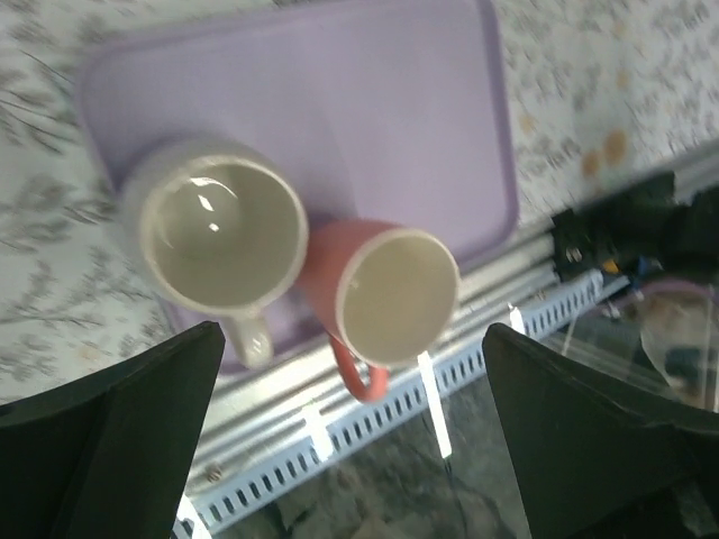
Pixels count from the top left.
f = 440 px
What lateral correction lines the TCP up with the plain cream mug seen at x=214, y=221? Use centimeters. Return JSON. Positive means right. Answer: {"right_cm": -9.2}
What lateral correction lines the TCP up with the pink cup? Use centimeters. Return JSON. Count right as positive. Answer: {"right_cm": 1.5}
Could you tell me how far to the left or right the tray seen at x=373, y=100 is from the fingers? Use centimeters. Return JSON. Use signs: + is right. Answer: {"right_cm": 1.3}
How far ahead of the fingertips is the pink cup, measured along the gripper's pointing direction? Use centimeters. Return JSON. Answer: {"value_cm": 11.4}
